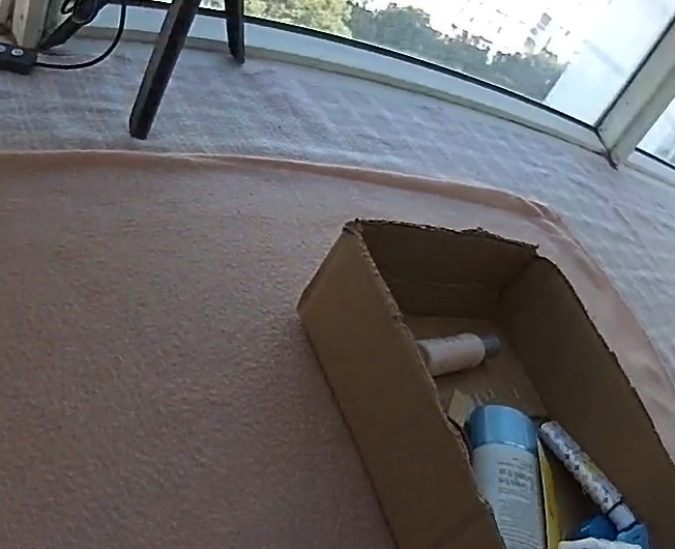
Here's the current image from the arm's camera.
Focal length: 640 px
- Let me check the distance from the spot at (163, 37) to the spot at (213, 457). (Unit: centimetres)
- 28 cm
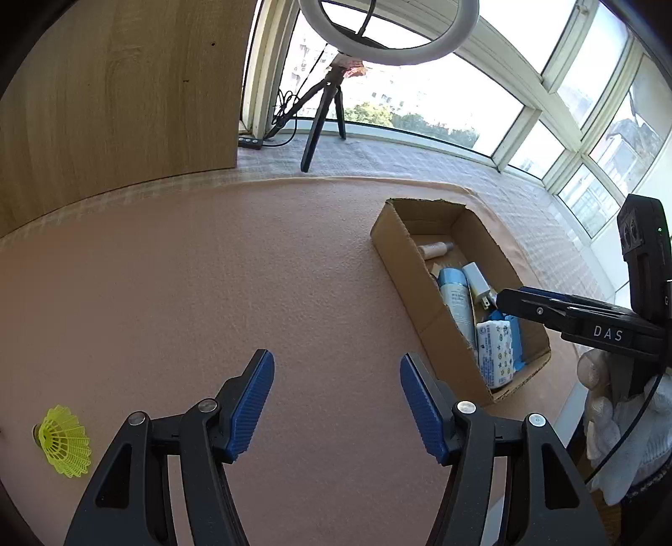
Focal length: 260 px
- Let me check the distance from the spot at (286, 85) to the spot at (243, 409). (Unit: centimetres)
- 52 cm
